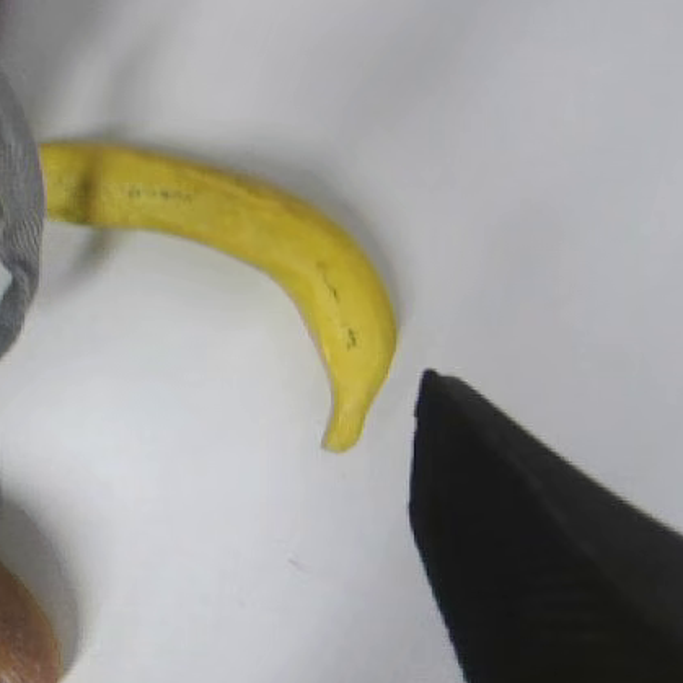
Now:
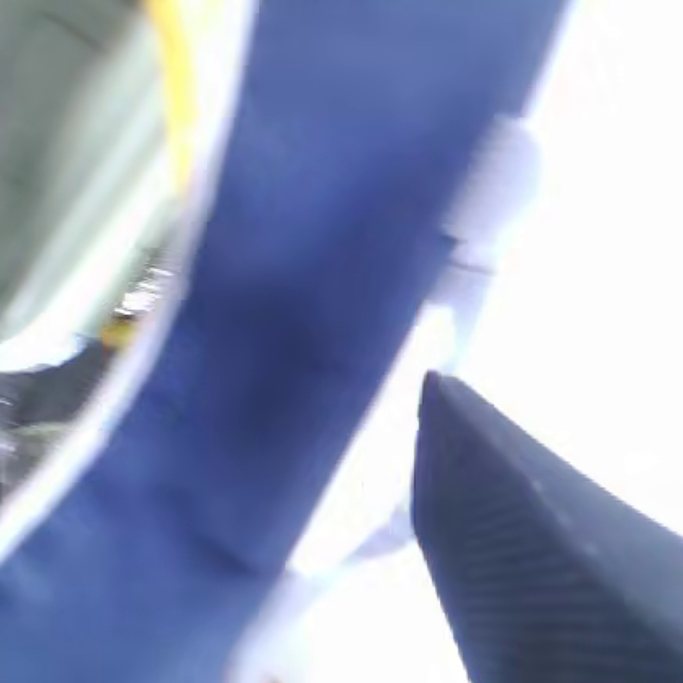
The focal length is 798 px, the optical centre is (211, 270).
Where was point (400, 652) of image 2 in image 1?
[120, 566]
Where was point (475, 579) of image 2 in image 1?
on the gripper
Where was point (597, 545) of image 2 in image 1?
on the gripper
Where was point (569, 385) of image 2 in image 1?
[241, 323]
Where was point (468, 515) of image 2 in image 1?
on the gripper
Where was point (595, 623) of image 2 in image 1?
on the gripper
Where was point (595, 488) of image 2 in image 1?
on the gripper
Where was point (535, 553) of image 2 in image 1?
on the gripper
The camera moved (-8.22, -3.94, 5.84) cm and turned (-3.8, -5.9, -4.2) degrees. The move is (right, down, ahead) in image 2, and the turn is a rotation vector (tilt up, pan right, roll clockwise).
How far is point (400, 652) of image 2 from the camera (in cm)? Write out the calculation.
Same point in image 1: (120, 566)
Lens distortion: small
With the camera's turn undone = (120, 566) rotated by (3.8, 5.9, 4.2) degrees = (185, 501)
Shift in x = 185 − 400 = -215 px
Pixels from centre = 185 − 211 = -26 px
Depth = (focal length × move right − pixels from centre × move ahead) / shift = (798 × (-8.22) − (-26) × 5.84) / (-215) = (-6559.56 − (-151.84)) / (-215) = -6407.72 / (-215) = 29.8 cm
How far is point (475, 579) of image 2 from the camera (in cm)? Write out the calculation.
Same point in image 1: it moves with the camera, so can't triangulate
Estimated depth ≈ 9.8 cm
